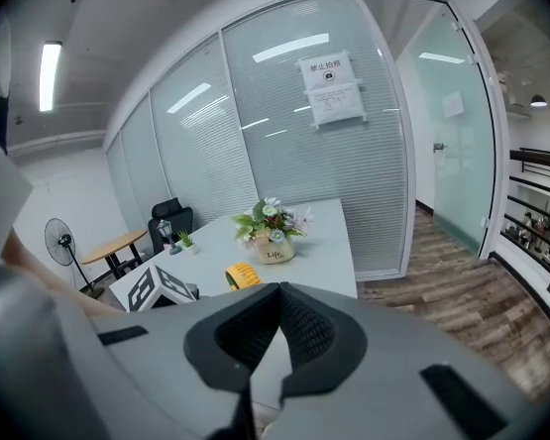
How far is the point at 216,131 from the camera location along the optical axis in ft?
3.441

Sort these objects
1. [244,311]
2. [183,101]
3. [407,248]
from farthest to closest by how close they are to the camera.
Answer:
1. [183,101]
2. [407,248]
3. [244,311]

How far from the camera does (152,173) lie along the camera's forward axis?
154.0 centimetres

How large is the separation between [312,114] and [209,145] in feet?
2.798

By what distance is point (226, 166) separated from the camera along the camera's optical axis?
44.72 inches

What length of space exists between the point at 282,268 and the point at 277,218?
15.0cm

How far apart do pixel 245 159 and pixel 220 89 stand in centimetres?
62.6

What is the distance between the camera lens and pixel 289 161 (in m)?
0.964

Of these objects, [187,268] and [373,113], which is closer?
[187,268]

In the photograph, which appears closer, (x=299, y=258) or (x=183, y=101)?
(x=299, y=258)

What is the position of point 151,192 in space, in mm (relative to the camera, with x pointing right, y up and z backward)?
(-1674, 344, -1676)

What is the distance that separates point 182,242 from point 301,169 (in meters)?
0.821

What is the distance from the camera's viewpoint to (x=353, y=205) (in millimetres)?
939

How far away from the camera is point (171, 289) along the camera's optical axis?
0.468 feet

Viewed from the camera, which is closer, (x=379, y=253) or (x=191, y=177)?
(x=379, y=253)

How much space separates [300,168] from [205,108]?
96.2cm

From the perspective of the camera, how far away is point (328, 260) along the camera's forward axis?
41.4 cm

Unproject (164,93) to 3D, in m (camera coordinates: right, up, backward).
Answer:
(-1.211, 1.331, -1.077)

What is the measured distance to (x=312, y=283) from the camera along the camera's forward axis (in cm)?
34.8

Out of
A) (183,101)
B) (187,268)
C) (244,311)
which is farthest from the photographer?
(183,101)

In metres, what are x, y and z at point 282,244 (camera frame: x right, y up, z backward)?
(0.024, -0.073, -0.444)

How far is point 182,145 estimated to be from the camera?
1.215 m

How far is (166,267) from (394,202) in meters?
1.362
